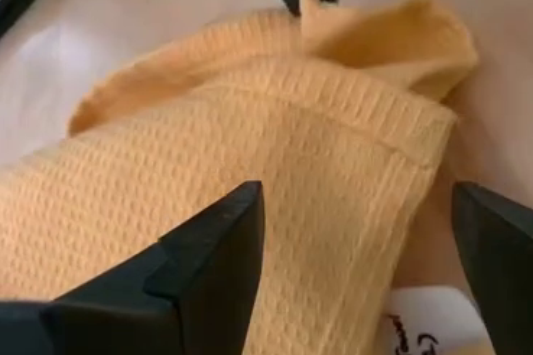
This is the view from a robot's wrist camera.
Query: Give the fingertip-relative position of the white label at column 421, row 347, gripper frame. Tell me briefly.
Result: Looks like 2 cm to the right, 4 cm down and 0 cm forward.
